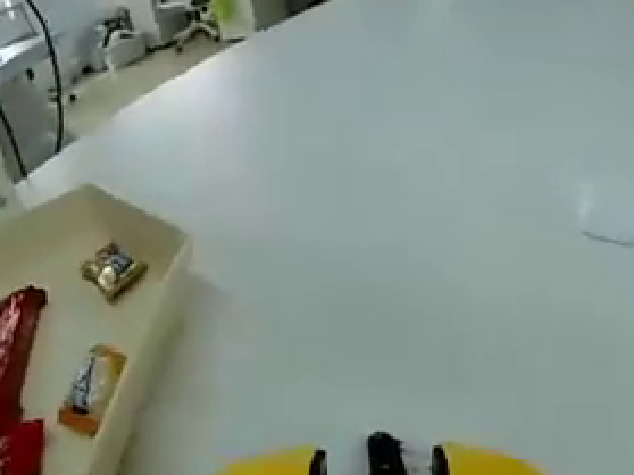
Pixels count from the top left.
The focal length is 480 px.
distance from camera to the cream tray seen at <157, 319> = 18 cm
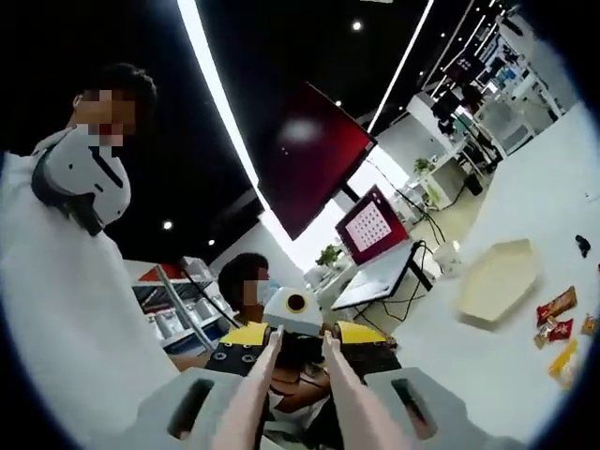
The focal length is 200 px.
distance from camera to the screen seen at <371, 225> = 74 cm
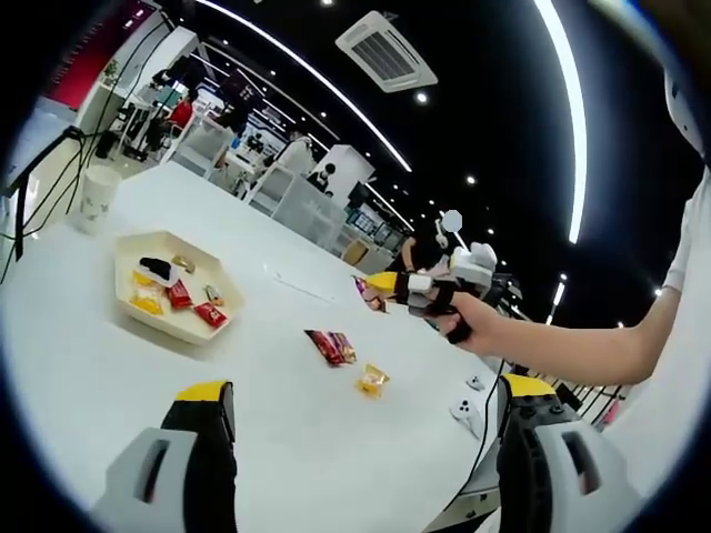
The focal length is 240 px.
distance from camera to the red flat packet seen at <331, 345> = 43 cm
